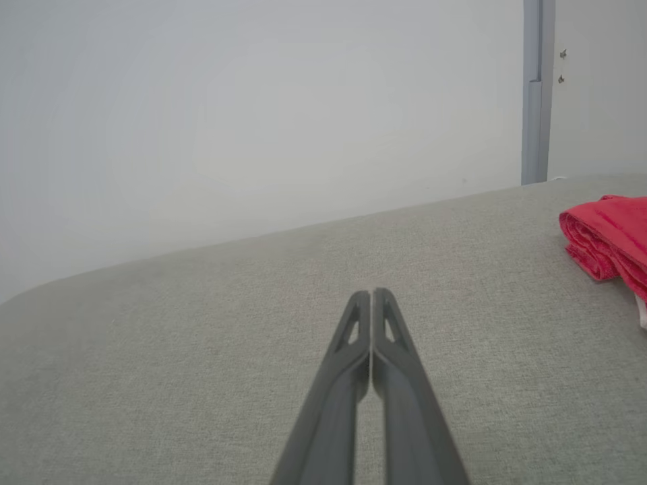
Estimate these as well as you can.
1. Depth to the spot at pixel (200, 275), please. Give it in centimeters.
44.4 centimeters.
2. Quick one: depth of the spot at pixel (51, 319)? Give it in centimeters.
48.5 centimeters.
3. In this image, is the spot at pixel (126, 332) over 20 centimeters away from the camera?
Yes.
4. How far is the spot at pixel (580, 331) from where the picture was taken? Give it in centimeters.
20.6 centimeters.
